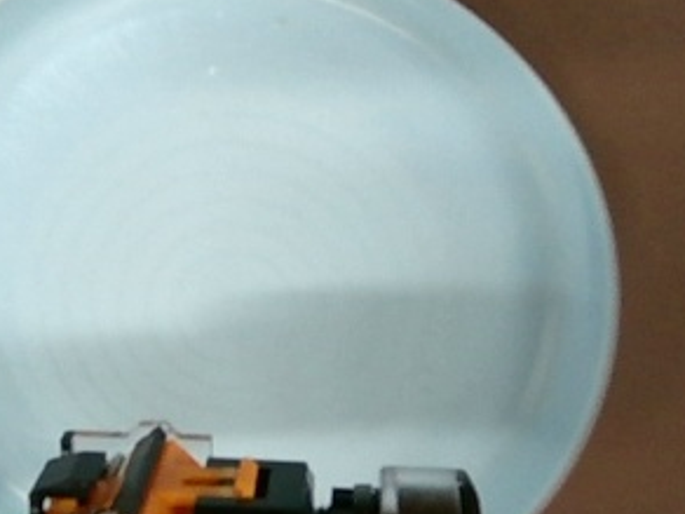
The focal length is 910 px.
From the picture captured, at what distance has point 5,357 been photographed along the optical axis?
233mm

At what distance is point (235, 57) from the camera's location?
21.1 cm

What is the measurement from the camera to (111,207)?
22.2 cm

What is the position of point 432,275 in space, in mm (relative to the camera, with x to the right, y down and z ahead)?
(23, 5, 230)

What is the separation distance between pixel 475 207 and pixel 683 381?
79 millimetres

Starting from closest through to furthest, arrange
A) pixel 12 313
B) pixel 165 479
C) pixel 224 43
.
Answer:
pixel 165 479
pixel 224 43
pixel 12 313

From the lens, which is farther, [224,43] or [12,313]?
[12,313]

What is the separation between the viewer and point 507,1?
214mm

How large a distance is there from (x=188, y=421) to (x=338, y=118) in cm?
9.0

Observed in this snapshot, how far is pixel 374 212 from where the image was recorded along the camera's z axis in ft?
0.74

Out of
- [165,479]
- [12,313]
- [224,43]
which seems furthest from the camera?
[12,313]

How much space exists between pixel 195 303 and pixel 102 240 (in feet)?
0.09

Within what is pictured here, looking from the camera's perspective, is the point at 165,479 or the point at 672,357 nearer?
the point at 165,479

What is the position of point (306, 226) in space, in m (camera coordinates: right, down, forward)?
(-0.009, -0.007, 0.226)

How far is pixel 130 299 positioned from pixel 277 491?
108 millimetres

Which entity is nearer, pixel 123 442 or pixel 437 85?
pixel 123 442

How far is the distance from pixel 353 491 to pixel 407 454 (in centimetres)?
10.7

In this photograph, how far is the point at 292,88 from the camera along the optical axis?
0.21 meters

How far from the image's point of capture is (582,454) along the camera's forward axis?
25.4cm

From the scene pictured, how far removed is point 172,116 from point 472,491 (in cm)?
11.9

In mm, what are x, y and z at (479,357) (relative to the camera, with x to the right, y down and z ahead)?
(36, 26, 237)

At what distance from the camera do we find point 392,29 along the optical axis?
0.21m

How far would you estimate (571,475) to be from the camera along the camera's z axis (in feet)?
0.84
